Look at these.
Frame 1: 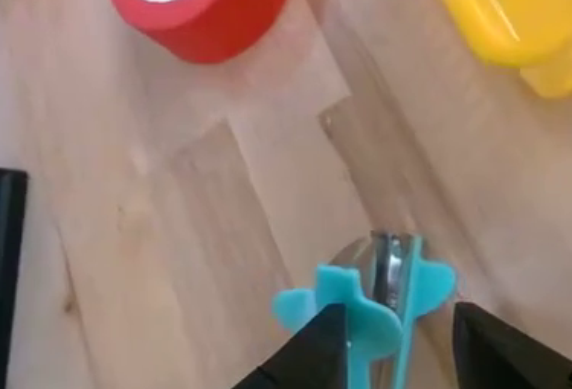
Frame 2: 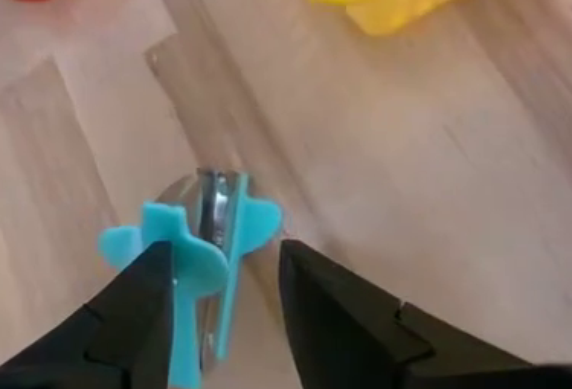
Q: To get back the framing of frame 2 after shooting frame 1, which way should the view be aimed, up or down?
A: Down
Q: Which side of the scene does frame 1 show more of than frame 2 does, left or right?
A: Left
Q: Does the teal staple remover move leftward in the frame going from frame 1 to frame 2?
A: Yes
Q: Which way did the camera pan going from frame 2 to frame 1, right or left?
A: Left
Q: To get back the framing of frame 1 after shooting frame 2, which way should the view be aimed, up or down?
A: Up
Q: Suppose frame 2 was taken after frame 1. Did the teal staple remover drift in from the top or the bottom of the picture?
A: The bottom
